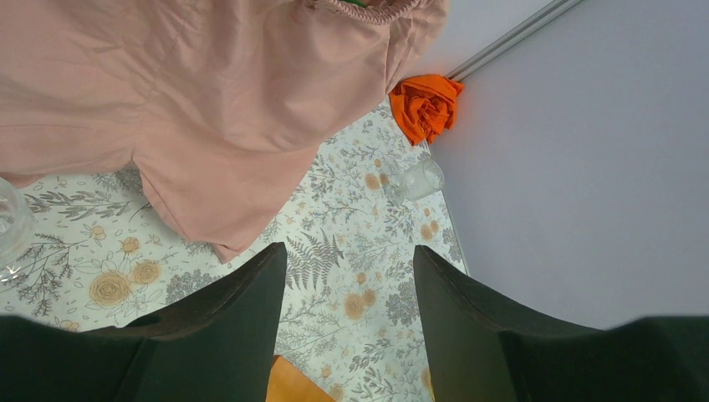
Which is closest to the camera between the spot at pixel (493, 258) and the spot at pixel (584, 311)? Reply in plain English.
Pretty sure it's the spot at pixel (584, 311).

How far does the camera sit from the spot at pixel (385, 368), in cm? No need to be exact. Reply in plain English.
It's about 64 centimeters away.

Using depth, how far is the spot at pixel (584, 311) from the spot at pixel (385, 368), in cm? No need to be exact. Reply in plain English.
That's roughly 47 centimeters.

